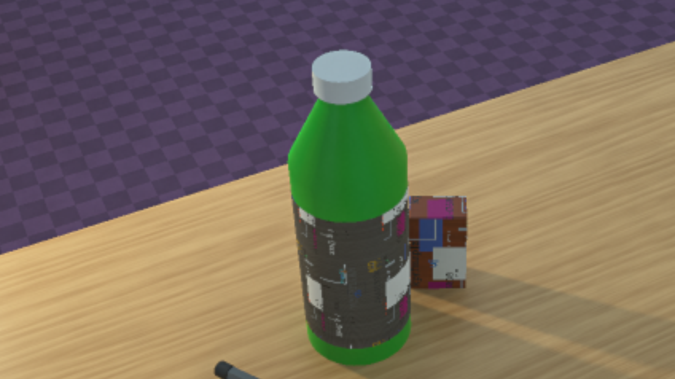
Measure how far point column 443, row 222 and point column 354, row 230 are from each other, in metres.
0.094 meters

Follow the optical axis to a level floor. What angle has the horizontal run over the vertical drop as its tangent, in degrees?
51°

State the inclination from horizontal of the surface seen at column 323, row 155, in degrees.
63°

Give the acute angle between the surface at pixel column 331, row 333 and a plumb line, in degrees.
0°

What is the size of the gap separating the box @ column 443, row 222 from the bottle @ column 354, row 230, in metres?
0.012 meters

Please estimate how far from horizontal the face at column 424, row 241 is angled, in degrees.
90°

